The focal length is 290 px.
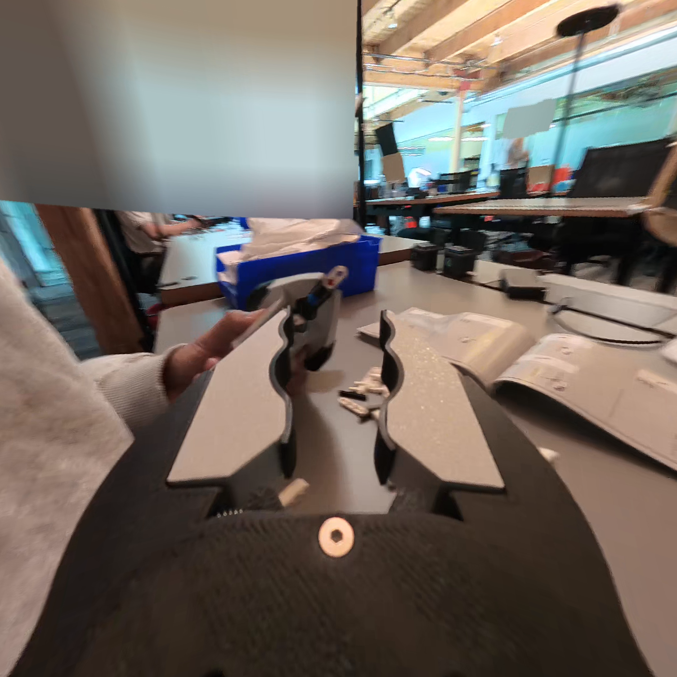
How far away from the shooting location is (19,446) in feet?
0.501

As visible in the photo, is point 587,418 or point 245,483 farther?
point 587,418

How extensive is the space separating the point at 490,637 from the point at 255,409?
2.46 inches

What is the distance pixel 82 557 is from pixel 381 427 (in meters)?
0.063

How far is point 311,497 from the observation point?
0.670 ft

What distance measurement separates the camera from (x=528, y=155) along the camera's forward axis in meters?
4.295

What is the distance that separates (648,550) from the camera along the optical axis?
0.161 meters

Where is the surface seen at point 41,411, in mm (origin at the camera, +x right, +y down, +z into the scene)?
(-172, 42, 169)

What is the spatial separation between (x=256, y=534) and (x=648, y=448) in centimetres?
28.7

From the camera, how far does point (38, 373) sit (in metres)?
0.175

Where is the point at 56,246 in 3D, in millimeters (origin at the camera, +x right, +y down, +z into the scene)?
(-1310, -431, 1344)

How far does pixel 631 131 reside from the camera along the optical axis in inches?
159.61

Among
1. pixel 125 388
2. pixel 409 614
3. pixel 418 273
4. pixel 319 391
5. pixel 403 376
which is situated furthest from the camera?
pixel 418 273

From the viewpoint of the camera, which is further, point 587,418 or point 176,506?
point 587,418

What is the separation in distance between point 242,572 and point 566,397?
11.11 inches

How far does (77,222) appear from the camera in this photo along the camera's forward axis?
1.336 metres

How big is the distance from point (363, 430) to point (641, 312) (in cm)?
46.5

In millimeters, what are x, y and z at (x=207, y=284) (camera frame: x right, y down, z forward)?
(-284, -119, 629)

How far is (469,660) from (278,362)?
7.9cm

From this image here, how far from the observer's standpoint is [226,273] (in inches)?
21.02

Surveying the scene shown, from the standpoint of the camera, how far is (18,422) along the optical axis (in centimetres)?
15.6

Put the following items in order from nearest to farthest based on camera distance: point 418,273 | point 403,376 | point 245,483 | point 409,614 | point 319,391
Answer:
point 409,614, point 245,483, point 403,376, point 319,391, point 418,273

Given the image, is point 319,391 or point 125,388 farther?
point 319,391
